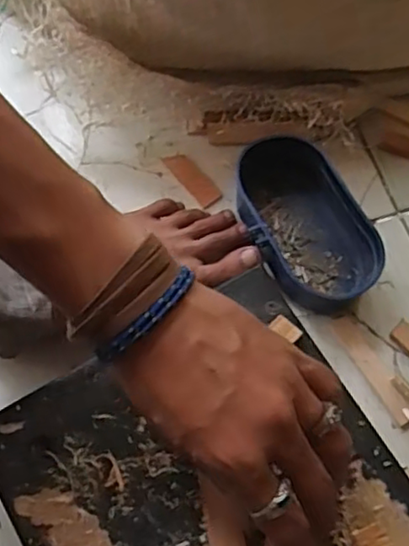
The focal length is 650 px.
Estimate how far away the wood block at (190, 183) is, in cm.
59.2
